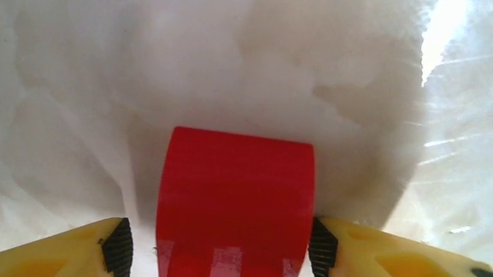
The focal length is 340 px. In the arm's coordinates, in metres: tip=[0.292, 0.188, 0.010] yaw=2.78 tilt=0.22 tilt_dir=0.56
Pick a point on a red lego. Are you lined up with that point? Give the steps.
Red lego: pixel (237, 193)
Where the gripper would land: (222, 234)
Offset right in the image ≈ 0.004 m
Offset up in the image ≈ 0.028 m
Image right, in the arm's axes = (cos(yaw), sin(yaw)) = (cos(2.78), sin(2.78)) = (-0.935, 0.354)
Image up, in the arm's axes = (-sin(yaw), cos(yaw)) = (-0.354, -0.935)
Move = offset right × image right + offset up × image up = 0.004 × (-0.935, 0.354) + 0.028 × (-0.354, -0.935) = (-0.014, -0.025) m
Goal = tip + move = (0.292, 0.188) + (-0.014, -0.025) = (0.278, 0.163) m
Distance to move = √((-0.014)² + (-0.025)²) = 0.029 m
Lined up (within 0.02 m)? 0.029 ≥ 0.02, so no
